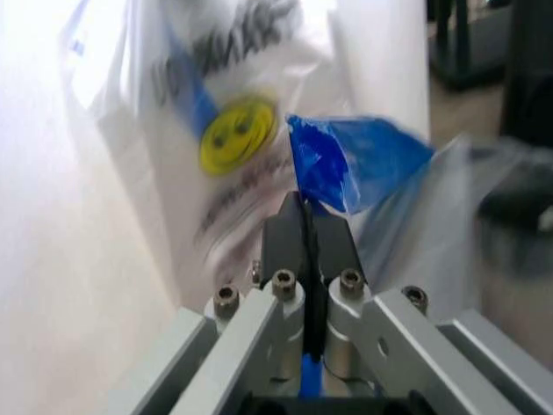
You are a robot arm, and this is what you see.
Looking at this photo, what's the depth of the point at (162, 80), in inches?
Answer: 11.7 in.
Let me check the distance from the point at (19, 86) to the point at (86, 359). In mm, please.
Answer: 253 mm.
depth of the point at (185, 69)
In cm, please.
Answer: 33.5 cm.
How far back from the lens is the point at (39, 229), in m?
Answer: 0.315 m.
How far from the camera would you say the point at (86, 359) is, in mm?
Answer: 367 mm.
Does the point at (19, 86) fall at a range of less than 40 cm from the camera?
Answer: Yep.
